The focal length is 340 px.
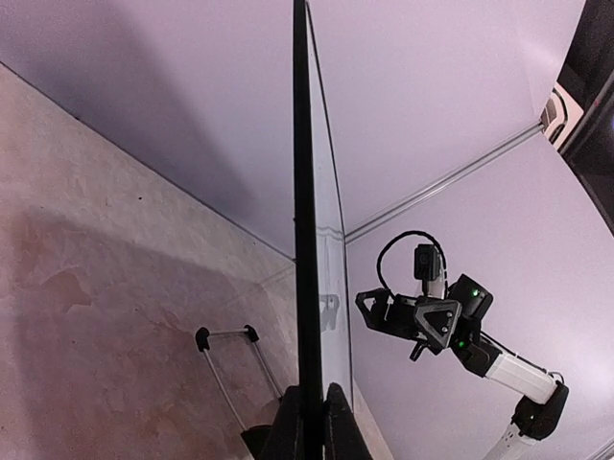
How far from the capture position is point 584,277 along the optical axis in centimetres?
77.7

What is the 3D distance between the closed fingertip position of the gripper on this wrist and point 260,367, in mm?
334

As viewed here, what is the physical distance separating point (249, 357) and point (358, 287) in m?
0.628

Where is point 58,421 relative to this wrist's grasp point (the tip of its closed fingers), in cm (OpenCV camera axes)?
(-13.5, 5.1, 3.1)

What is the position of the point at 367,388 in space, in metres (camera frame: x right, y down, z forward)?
(0.169, 0.445, 0.876)

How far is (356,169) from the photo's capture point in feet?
2.308

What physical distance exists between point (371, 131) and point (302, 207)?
1.817 ft

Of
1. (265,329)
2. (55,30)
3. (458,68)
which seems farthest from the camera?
(458,68)

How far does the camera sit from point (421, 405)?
2.689 feet

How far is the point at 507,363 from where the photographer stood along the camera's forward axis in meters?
0.482

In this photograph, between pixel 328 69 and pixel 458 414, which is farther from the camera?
pixel 458 414

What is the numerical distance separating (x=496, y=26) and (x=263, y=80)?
426mm

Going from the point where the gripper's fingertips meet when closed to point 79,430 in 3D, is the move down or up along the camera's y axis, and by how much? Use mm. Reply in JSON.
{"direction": "down", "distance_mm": 61}

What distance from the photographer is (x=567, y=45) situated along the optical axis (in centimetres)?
57.7

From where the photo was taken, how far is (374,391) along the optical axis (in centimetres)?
86.9

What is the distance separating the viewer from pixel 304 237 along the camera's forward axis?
93 millimetres

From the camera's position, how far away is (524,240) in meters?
0.868

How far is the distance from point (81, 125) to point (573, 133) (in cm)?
290.2

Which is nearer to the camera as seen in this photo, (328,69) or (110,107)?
(110,107)

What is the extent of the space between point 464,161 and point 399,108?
1.533 feet

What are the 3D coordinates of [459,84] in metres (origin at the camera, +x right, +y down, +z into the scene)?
(0.296, -0.286, 0.578)

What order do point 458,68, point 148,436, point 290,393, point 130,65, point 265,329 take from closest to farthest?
point 290,393
point 148,436
point 130,65
point 265,329
point 458,68

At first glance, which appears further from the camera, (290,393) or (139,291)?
(139,291)

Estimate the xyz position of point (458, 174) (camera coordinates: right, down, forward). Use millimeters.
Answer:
(463, -172, 967)

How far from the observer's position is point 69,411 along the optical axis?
5.39 inches

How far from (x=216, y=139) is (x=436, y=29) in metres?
0.371

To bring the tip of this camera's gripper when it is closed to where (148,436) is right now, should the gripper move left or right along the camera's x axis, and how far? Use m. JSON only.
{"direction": "left", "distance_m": 0.108}
